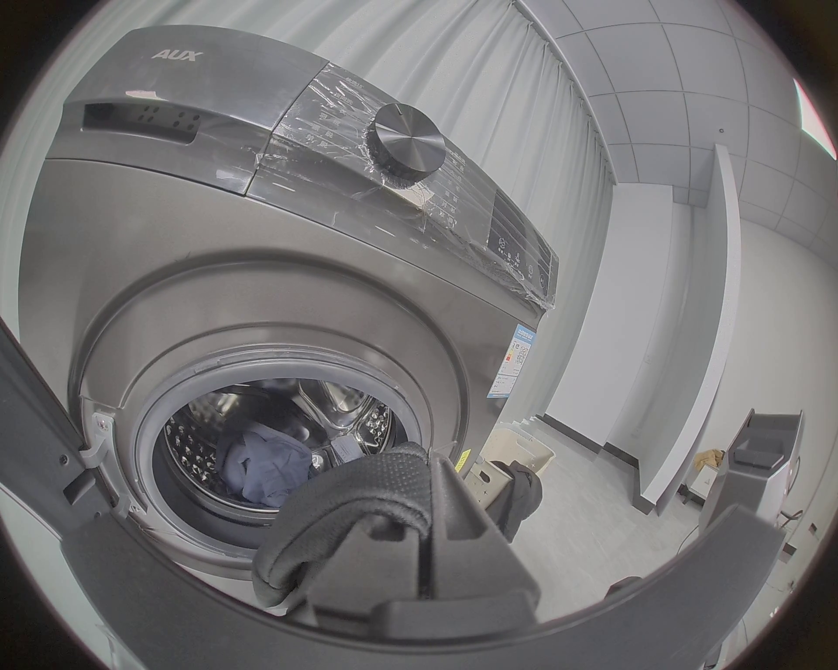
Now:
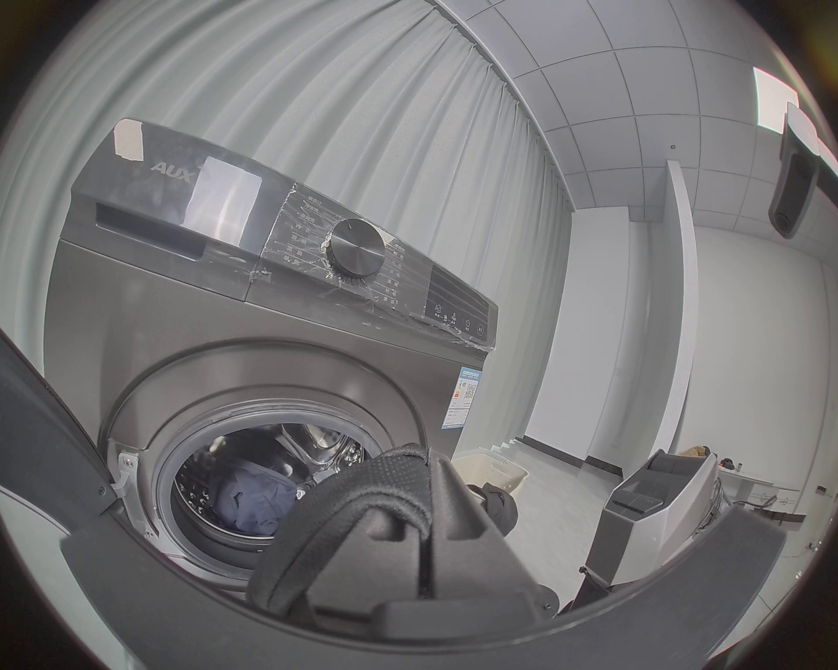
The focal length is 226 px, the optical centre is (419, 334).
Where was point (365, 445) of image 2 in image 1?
[397, 411]
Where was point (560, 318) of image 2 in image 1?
[594, 296]
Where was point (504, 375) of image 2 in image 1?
[533, 349]
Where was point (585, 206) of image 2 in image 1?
[628, 180]
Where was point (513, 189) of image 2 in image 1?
[556, 151]
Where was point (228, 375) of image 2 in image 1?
[217, 306]
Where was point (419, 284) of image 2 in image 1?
[481, 206]
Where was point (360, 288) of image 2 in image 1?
[410, 193]
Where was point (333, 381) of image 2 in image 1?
[363, 324]
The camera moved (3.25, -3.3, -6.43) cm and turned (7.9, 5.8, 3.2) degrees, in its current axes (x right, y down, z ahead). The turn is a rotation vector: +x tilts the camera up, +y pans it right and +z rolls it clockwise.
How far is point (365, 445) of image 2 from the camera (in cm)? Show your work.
Match in image 1: (397, 411)
Lens distortion: too large to triangulate
Estimated depth ≈ 27.2 cm
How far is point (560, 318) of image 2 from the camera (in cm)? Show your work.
Match in image 1: (594, 296)
Lens distortion: too large to triangulate
Estimated depth ≈ 219.8 cm
